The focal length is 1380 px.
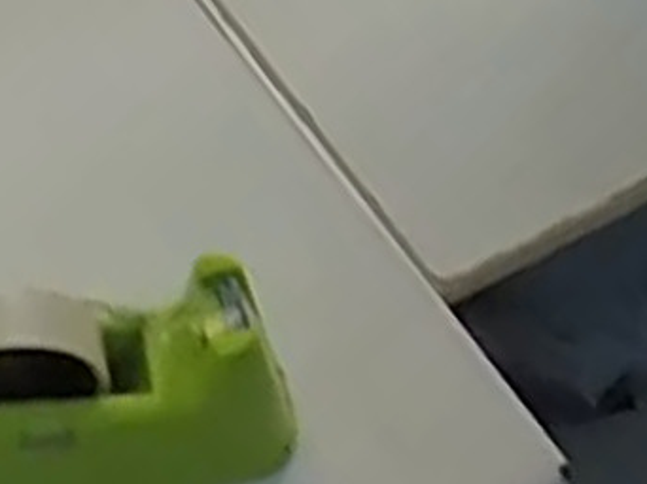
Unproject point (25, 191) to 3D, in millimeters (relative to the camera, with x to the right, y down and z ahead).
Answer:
(-168, -28, 769)

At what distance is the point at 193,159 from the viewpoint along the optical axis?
29.27 inches

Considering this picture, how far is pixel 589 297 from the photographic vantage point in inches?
42.66

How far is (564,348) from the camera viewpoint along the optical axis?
1.10m

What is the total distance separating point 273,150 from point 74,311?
20.5 centimetres

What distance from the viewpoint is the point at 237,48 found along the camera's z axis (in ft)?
2.46

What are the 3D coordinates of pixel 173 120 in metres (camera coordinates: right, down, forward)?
(-0.083, -0.067, 0.753)

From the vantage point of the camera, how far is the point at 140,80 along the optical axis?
76.3 cm

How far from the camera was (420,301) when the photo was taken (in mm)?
667

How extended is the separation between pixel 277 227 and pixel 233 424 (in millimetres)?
158

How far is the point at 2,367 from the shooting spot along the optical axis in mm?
533

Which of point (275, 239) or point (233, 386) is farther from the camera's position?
point (275, 239)

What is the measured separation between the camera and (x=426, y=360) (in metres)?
0.66

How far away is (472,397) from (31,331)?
0.728 feet

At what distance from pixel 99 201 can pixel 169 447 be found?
22.3 centimetres

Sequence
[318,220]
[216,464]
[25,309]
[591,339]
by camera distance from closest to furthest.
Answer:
[25,309] → [216,464] → [318,220] → [591,339]

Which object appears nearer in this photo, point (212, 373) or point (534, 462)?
point (212, 373)

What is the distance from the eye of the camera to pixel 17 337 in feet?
1.73

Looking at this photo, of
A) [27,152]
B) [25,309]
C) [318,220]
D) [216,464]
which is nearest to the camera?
[25,309]

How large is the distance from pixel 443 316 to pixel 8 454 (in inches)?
8.83

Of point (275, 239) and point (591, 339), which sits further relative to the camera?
point (591, 339)

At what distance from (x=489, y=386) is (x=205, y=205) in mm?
184

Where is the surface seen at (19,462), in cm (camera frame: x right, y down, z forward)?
(-12.1, 8.8, 54.7)
